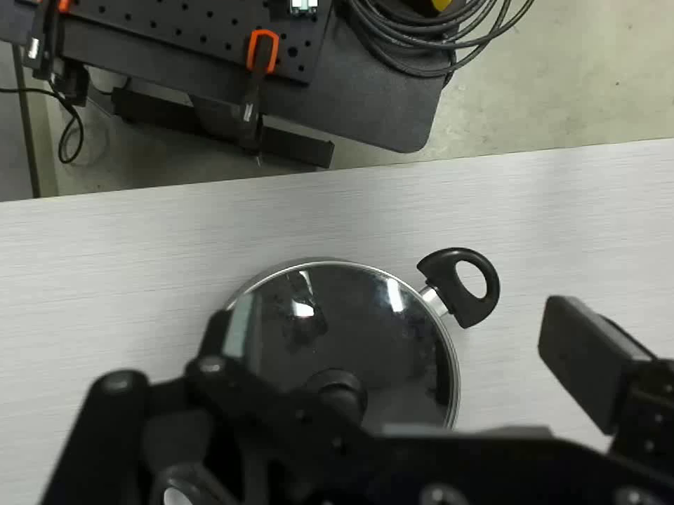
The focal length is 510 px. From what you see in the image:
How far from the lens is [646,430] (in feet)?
0.306

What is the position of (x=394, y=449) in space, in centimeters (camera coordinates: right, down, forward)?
(0.9, 3.2, 8.5)

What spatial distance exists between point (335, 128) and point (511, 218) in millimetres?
230

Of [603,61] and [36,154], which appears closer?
[36,154]

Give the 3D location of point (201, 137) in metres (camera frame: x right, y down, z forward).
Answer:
(-0.367, -0.310, 1.370)

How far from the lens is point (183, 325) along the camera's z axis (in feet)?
1.858

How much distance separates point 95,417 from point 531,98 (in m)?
1.549

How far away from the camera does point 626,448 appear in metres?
0.089

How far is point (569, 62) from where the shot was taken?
57.59 inches

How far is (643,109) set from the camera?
1510 millimetres

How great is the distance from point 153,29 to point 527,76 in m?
1.205

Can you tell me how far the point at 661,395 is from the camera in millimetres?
108

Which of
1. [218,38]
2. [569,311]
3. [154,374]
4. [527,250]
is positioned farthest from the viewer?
[527,250]

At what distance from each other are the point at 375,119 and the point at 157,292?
30.3 cm

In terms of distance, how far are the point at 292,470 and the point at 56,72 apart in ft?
1.847

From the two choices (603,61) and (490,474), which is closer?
(490,474)

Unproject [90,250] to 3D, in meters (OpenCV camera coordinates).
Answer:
(-0.268, -0.002, 0.544)

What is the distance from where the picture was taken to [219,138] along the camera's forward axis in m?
1.341

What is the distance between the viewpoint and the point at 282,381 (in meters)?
0.504

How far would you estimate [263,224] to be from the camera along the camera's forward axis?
56.7 cm

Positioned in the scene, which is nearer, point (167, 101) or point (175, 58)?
point (175, 58)

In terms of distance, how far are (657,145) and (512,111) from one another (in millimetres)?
880

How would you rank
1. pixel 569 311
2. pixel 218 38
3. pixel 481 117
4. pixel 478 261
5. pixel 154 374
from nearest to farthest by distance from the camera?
1. pixel 569 311
2. pixel 478 261
3. pixel 218 38
4. pixel 154 374
5. pixel 481 117
